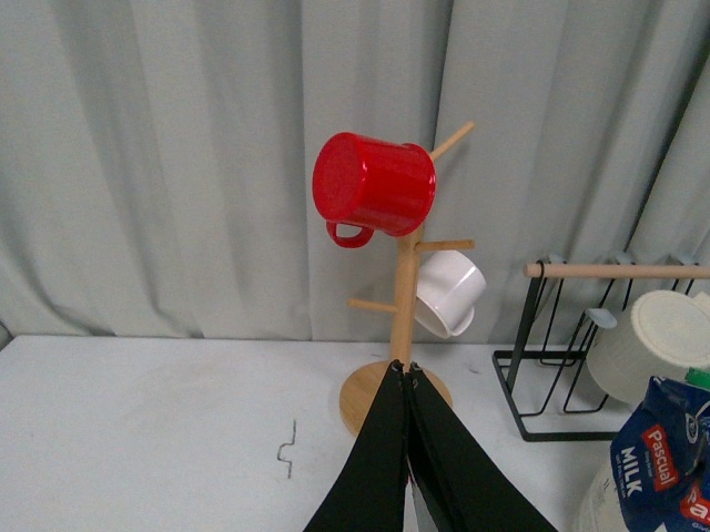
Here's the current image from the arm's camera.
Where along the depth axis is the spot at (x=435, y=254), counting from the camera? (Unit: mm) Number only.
464

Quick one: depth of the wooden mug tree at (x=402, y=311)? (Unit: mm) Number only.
419

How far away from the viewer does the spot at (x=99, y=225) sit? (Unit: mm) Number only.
463

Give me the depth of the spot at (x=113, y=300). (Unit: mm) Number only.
536

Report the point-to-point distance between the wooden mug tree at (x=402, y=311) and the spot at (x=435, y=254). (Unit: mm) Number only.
82

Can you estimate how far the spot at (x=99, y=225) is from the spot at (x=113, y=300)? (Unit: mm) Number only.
114

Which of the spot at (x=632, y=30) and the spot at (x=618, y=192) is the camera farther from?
spot at (x=618, y=192)

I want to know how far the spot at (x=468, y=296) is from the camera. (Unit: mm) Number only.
440

